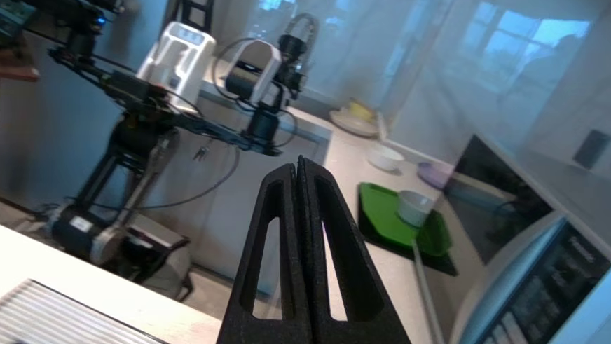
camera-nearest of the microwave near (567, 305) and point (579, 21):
microwave near (567, 305)
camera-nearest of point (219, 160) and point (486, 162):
point (486, 162)
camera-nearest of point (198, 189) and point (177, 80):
point (177, 80)
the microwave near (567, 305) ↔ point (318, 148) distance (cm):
117
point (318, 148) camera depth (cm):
159
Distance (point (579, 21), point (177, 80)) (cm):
120
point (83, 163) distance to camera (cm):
163
